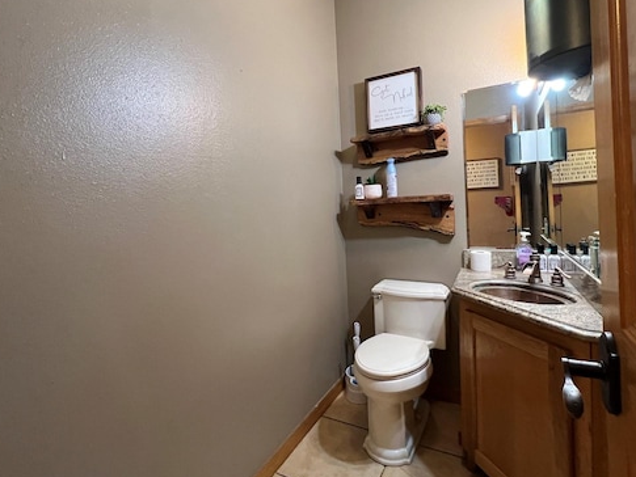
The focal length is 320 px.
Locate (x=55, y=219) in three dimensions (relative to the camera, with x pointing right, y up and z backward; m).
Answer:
(-0.66, 0.05, -0.79)

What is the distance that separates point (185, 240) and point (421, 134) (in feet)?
5.03

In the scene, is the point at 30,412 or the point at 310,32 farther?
the point at 310,32

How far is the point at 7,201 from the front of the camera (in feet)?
2.31

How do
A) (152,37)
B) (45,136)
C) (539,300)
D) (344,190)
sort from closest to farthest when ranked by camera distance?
(45,136) → (152,37) → (539,300) → (344,190)

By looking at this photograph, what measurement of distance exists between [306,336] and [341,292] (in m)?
0.49

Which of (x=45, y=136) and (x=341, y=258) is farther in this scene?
(x=341, y=258)

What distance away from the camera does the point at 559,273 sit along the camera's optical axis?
1457 mm

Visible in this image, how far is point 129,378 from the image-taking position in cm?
96

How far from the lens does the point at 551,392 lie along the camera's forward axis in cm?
109

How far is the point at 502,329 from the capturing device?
1.25 metres

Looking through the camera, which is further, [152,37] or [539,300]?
[539,300]

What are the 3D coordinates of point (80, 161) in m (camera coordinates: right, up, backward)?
(-0.63, 0.21, -0.82)

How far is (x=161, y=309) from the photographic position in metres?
1.05

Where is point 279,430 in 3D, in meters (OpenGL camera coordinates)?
(-0.19, -0.92, -1.63)

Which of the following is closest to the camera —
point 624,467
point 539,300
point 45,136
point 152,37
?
point 624,467

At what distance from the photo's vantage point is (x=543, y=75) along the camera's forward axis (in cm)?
114

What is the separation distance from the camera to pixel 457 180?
1.92m

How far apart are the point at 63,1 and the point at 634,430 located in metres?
1.47

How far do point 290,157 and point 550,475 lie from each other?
163 cm

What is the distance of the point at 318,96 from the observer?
1946 millimetres

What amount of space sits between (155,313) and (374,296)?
1.31 metres

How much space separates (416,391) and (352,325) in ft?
2.63
